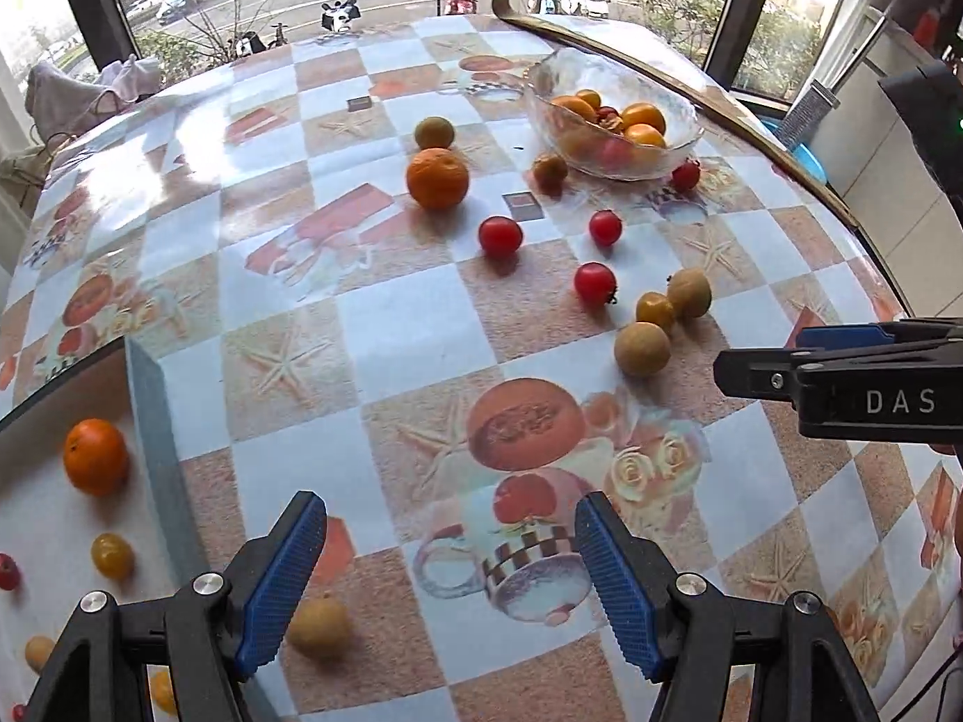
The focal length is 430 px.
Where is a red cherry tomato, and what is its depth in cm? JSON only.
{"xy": [498, 234], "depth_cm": 20.8}
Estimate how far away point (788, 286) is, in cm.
22.1
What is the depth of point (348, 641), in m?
0.149
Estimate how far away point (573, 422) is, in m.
0.186
